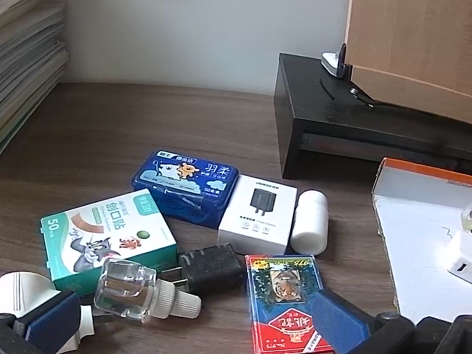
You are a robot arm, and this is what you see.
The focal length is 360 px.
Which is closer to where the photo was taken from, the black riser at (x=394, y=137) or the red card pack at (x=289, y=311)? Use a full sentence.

For the black riser at (x=394, y=137) versus the red card pack at (x=289, y=311), closer to the camera is the red card pack.

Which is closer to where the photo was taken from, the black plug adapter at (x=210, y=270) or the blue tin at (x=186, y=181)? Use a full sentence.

For the black plug adapter at (x=210, y=270) versus the blue tin at (x=186, y=181), closer to the camera is the black plug adapter.

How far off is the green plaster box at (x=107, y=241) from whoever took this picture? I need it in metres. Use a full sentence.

The estimated depth of the green plaster box at (x=107, y=241) from the camera is 0.272 m.

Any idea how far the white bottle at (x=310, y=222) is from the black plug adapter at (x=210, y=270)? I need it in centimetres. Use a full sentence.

The vector from the white bottle at (x=310, y=222) to the black plug adapter at (x=210, y=270) has a length of 9.7 cm.

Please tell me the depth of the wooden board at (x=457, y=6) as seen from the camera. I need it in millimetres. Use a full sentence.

The distance between the lens and the wooden board at (x=457, y=6) is 293 mm.

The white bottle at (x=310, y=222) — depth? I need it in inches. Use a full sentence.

The white bottle at (x=310, y=222) sits 11.7 in from the camera.

